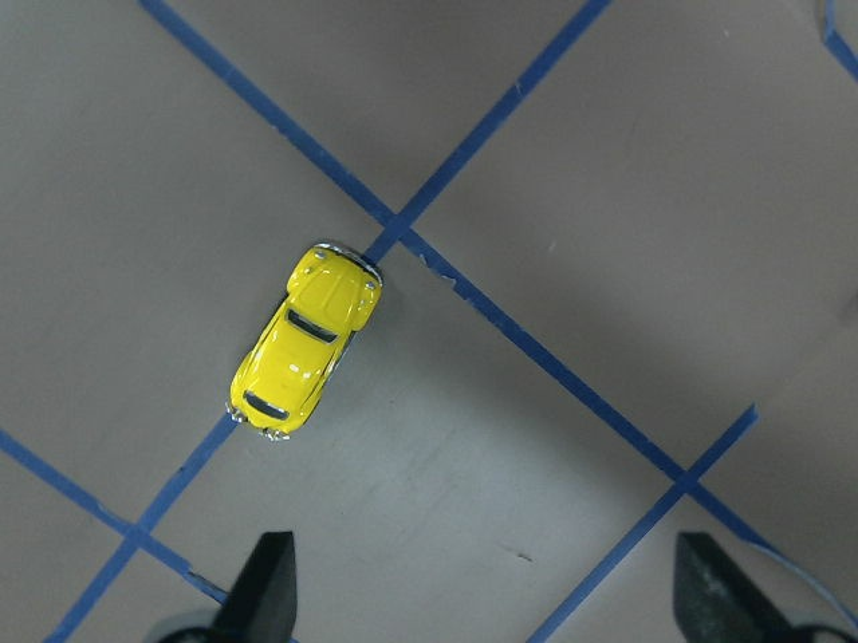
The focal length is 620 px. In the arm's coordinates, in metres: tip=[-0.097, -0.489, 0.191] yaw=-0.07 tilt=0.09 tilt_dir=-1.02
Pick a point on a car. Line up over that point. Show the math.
Car: pixel (335, 287)
Where the gripper would land: (437, 365)
Gap right in the picture ≈ -0.053 m
Gap up in the picture ≈ 0.048 m
Picture right, in the arm's axes = (cos(yaw), sin(yaw)) = (cos(-0.07), sin(-0.07)) = (0.998, -0.070)
Picture up, in the arm's axes = (-sin(yaw), cos(yaw)) = (0.070, 0.998)
Move = gap right × picture right + gap up × picture up = -0.053 × (0.998, -0.070) + 0.048 × (0.070, 0.998) = (-0.050, 0.052) m
Target = tip + move = (-0.097, -0.489) + (-0.050, 0.052) = (-0.147, -0.437) m
Distance to move = √((-0.050)² + 0.052²) = 0.072 m
Lined up before moving (within 0.02 m)? 0.072 ≥ 0.02, so no
